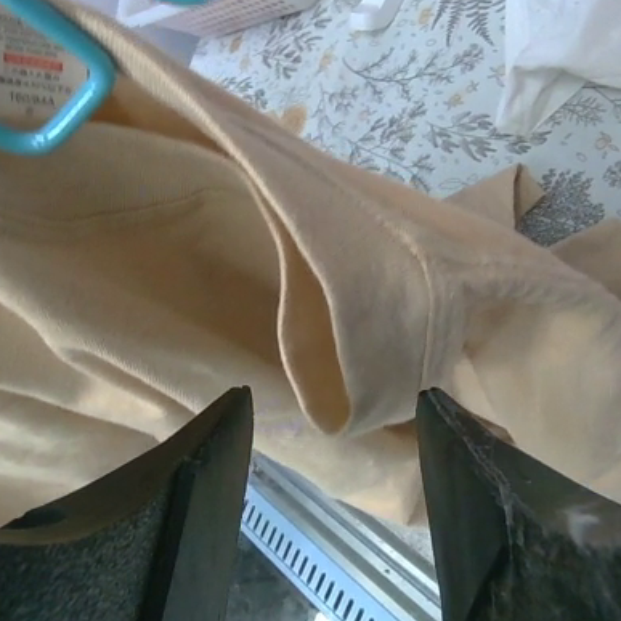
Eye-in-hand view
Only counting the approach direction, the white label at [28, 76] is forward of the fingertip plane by 1.5 in.
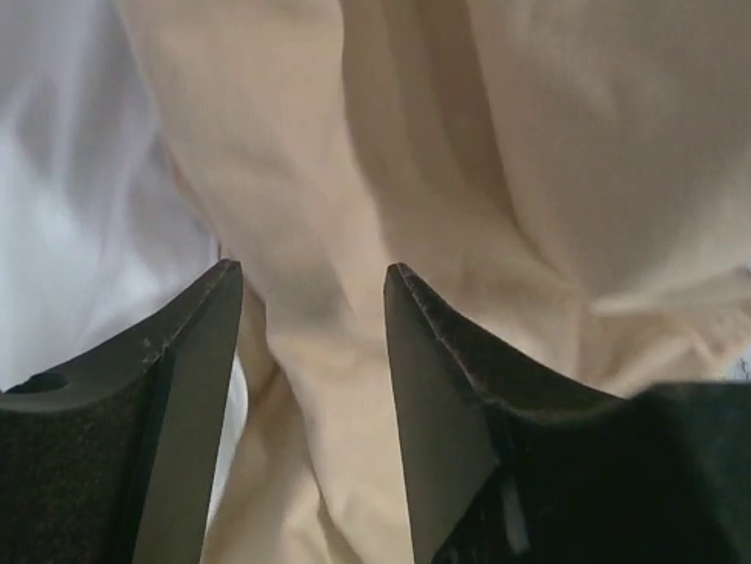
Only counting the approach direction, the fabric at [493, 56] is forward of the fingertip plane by 1.5 in.
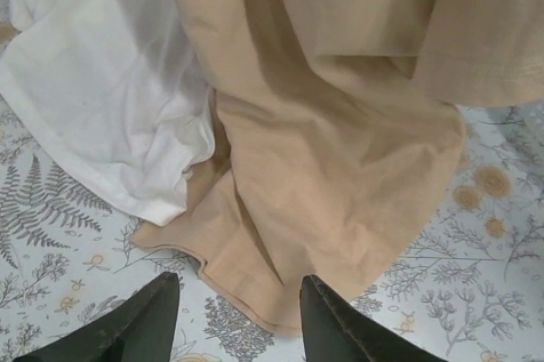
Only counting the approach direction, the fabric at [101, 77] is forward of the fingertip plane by 12.3 in.
